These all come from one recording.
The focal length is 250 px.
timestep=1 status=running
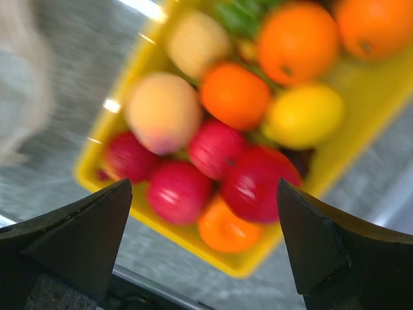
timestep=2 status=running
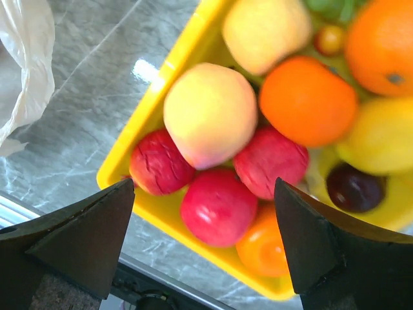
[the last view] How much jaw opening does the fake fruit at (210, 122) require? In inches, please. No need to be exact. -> roughly 3 in
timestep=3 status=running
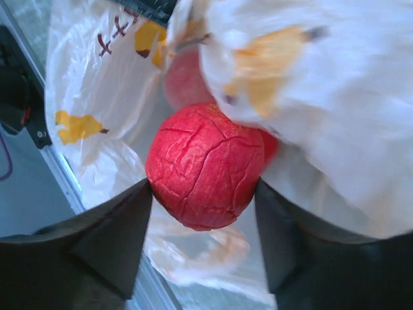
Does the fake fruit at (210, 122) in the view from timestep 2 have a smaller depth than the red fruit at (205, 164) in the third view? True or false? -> false
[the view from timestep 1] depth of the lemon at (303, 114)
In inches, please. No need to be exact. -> roughly 10 in
